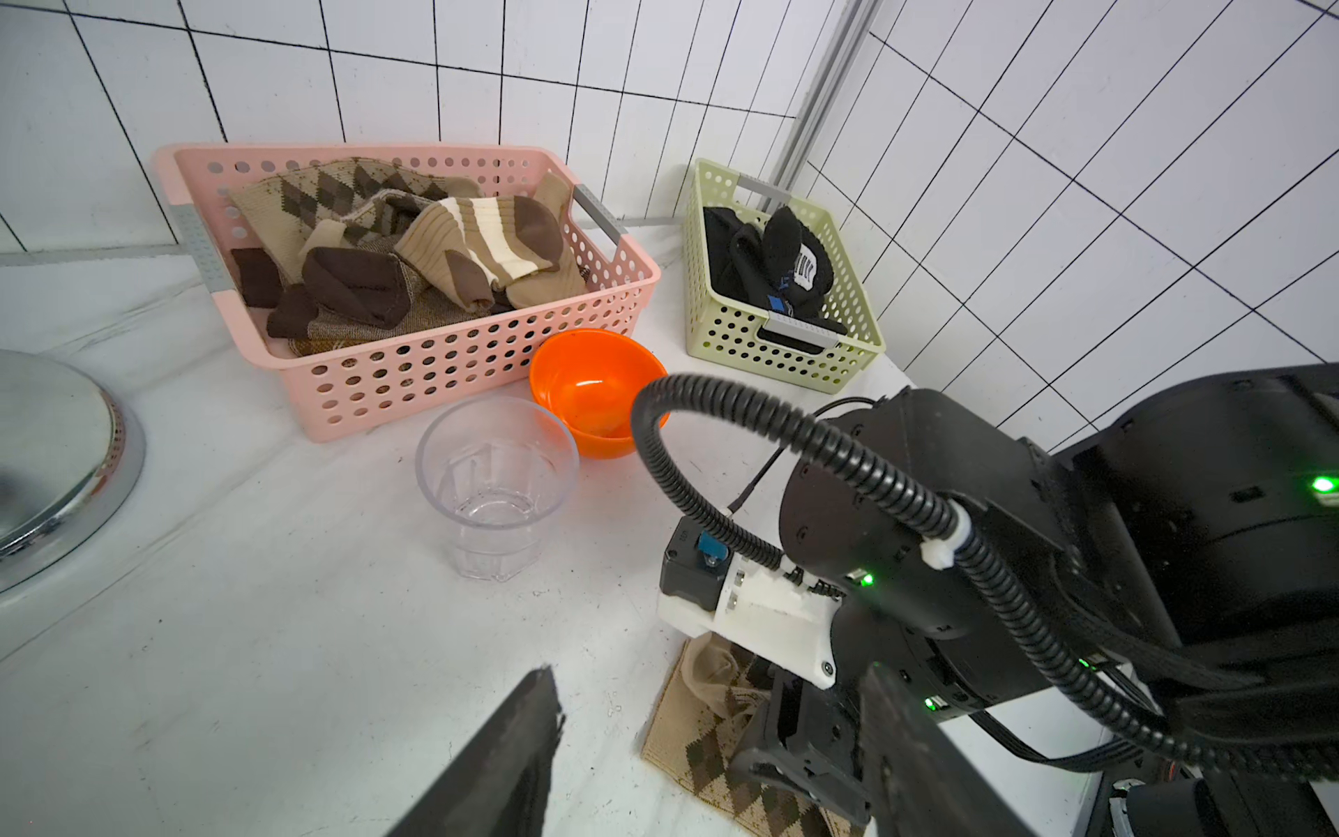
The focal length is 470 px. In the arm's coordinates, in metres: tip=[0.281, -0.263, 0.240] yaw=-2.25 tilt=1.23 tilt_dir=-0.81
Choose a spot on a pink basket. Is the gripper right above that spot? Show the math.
Pink basket: at (356, 388)
Spot straight below the gripper: (540, 804)
Gap right in the picture ≈ -0.163 m
Gap up in the picture ≈ 0.189 m
Picture right, in the arm's axes = (cos(yaw), sin(yaw)) = (cos(-2.25), sin(-2.25)) = (-0.628, -0.778)
Picture up, in the arm's axes = (-sin(yaw), cos(yaw)) = (0.778, -0.628)
Move = gap right · picture right + gap up · picture up = -0.163 · (-0.628, -0.778) + 0.189 · (0.778, -0.628) = (0.249, 0.008) m
Goal = tip + move = (0.281, -0.263) + (0.249, 0.008) = (0.530, -0.255) m
Length of the move = √(0.249² + 0.008²) = 0.249 m
Lined up (within 0.02 m)? 0.249 ≥ 0.02, so no
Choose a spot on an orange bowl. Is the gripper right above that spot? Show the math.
Orange bowl: at (593, 367)
Spot straight below the gripper: (540, 804)
Gap right in the picture ≈ -0.020 m (measured in the arm's xy plane; from this camera angle, the point appears right of the landing spot)
Gap up in the picture ≈ 0.277 m
Picture right, in the arm's axes = (cos(yaw), sin(yaw)) = (cos(-2.25), sin(-2.25)) = (-0.628, -0.778)
Picture up, in the arm's axes = (-sin(yaw), cos(yaw)) = (0.778, -0.628)
Move = gap right · picture right + gap up · picture up = -0.020 · (-0.628, -0.778) + 0.277 · (0.778, -0.628) = (0.228, -0.158) m
Goal = tip + move = (0.281, -0.263) + (0.228, -0.158) = (0.509, -0.421) m
Length of the move = √(0.228² + (-0.158)²) = 0.277 m
Lined up (within 0.02 m)? 0.277 ≥ 0.02, so no
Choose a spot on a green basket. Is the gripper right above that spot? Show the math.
Green basket: at (727, 338)
Spot straight below the gripper: (540, 804)
Gap right in the picture ≈ 0.107 m
Gap up in the picture ≈ 0.360 m
Picture right, in the arm's axes = (cos(yaw), sin(yaw)) = (cos(-2.25), sin(-2.25)) = (-0.628, -0.778)
Picture up, in the arm's axes = (-sin(yaw), cos(yaw)) = (0.778, -0.628)
Move = gap right · picture right + gap up · picture up = 0.107 · (-0.628, -0.778) + 0.360 · (0.778, -0.628) = (0.213, -0.309) m
Goal = tip + move = (0.281, -0.263) + (0.213, -0.309) = (0.494, -0.572) m
Length of the move = √(0.213² + (-0.309)²) = 0.375 m
Lined up (within 0.02 m)? 0.375 ≥ 0.02, so no
